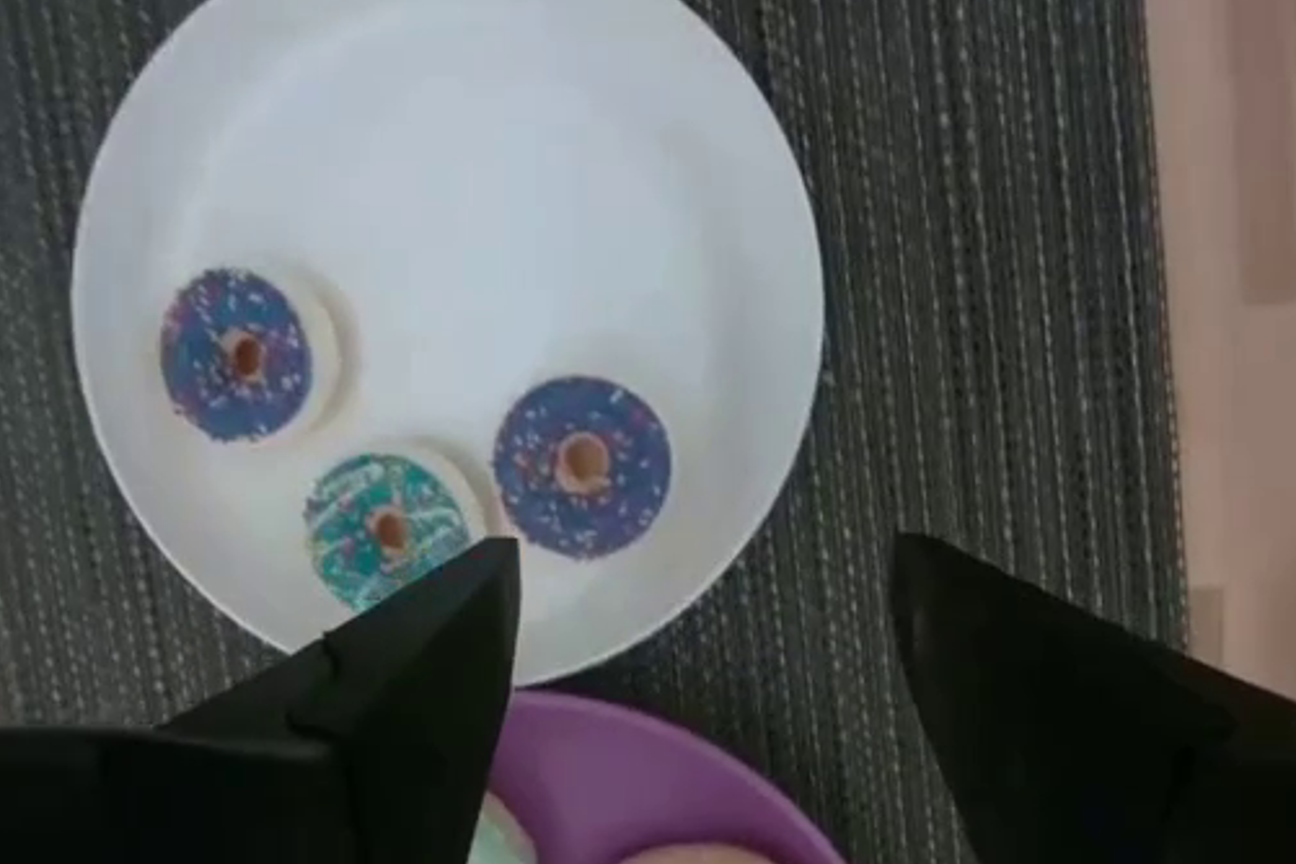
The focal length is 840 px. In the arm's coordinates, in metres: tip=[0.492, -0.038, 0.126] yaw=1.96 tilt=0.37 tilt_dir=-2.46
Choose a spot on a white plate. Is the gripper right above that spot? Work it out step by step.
White plate: at (580, 166)
Spot straight below the gripper: (722, 513)
Gap right in the picture ≈ -0.038 m
Gap up in the picture ≈ 0.092 m
Picture right, in the arm's axes = (cos(yaw), sin(yaw)) = (cos(1.96), sin(1.96)) = (-0.379, 0.925)
Picture up, in the arm's axes = (-sin(yaw), cos(yaw)) = (-0.925, -0.379)
Move = gap right * picture right + gap up * picture up = -0.038 * (-0.379, 0.925) + 0.092 * (-0.925, -0.379) = (-0.071, -0.070) m
Goal = tip + move = (0.492, -0.038) + (-0.071, -0.070) = (0.421, -0.108) m
Distance to move = sqrt((-0.071)^2 + (-0.070)^2) = 0.100 m
Lined up (within 0.02 m)? 0.100 >= 0.02, so no
